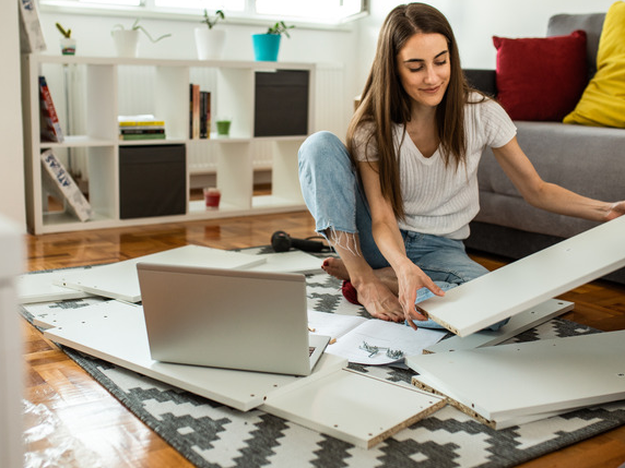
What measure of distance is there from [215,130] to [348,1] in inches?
48.6

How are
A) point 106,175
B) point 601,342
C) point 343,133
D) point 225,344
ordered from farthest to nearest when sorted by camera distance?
point 343,133 → point 106,175 → point 601,342 → point 225,344

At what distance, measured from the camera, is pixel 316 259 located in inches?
87.9

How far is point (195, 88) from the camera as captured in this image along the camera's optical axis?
2.91 meters

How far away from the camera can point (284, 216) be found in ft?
10.2

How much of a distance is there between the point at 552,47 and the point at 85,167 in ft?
6.90

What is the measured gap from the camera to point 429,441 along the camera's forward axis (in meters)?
1.11

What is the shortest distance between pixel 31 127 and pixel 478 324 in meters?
1.92

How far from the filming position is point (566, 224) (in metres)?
2.10

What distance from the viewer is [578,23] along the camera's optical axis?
2681 mm

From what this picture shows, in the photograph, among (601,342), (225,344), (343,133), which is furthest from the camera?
(343,133)

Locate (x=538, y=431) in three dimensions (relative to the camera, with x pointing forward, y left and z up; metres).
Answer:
(1.15, -0.34, -0.30)

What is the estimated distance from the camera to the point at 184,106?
9.49ft

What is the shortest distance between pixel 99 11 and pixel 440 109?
223cm

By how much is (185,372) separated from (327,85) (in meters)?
3.02

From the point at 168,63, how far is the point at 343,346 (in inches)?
67.4

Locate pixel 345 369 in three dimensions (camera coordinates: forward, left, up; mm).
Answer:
(1306, -57, -234)

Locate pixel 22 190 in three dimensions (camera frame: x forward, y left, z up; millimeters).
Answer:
(2577, 993, 150)

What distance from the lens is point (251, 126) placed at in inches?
120

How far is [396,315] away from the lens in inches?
64.8

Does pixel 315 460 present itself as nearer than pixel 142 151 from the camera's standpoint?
Yes

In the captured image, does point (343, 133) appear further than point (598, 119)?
Yes

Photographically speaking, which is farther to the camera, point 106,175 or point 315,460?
point 106,175
